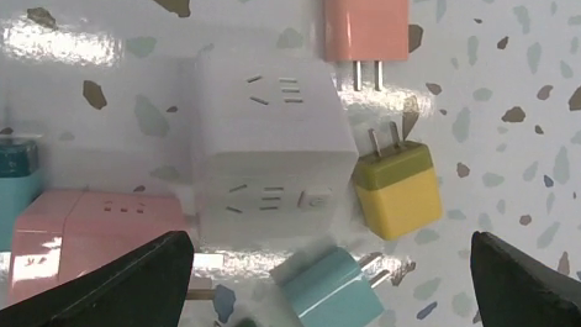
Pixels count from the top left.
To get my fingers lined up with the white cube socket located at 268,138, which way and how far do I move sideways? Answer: 0.024 m left.
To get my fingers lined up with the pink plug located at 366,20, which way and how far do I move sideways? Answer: 0.015 m right.
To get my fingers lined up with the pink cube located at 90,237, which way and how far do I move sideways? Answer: 0.091 m left.
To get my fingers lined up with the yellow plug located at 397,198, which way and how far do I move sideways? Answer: 0.031 m right.
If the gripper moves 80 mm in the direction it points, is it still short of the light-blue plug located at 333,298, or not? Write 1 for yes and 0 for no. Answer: 0
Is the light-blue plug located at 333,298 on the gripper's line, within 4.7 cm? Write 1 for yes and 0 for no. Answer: 0
